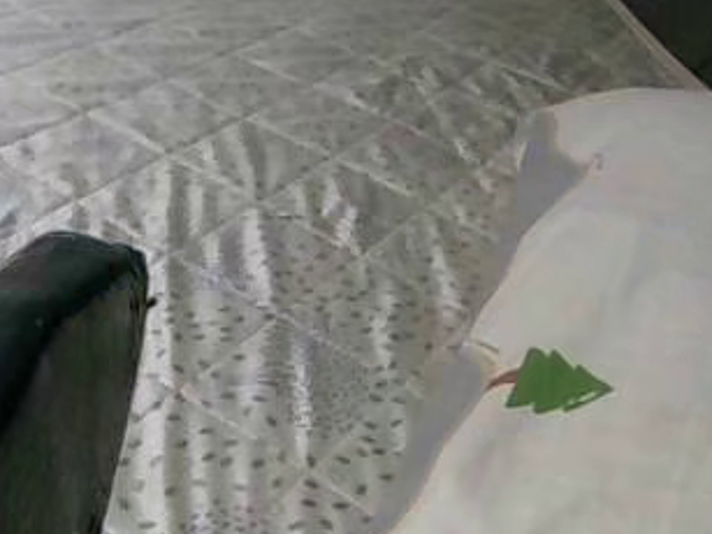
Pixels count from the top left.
> Point (265, 261) is how far from the camera?
(A) 66.9 cm
(B) 108.4 cm
(C) 25.5 cm
(D) 41.3 cm
A
> Depth reading at point (390, 47)?
(A) 46.1 cm
(B) 194.7 cm
(C) 94.7 cm
(D) 400.3 cm
C
> Note to self: check how much farther point (365, 302) is from the camera than point (592, 307).
(A) 18.5 cm
(B) 37.4 cm
A
> Checking: how far is point (209, 347) from my camera right now?
(A) 98.5 cm
(B) 59.8 cm
B
